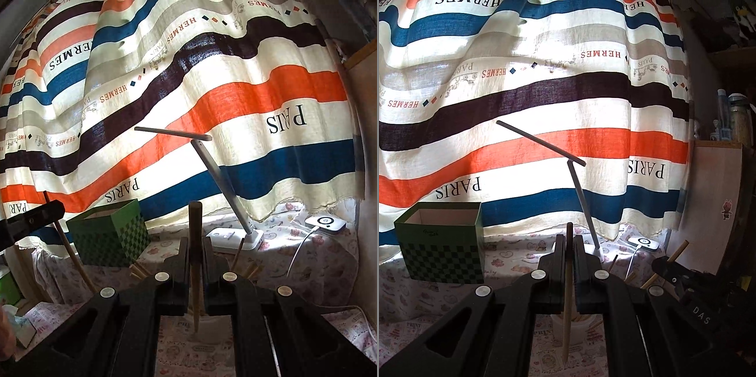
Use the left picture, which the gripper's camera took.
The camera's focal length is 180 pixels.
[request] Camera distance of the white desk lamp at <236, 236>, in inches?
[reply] 14.2 in
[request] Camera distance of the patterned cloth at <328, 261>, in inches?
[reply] 11.0 in
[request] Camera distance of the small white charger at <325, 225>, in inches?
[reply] 11.4 in
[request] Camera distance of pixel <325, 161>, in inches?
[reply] 8.8 in
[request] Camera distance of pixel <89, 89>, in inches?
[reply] 13.9 in
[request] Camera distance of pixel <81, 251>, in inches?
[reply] 15.5 in
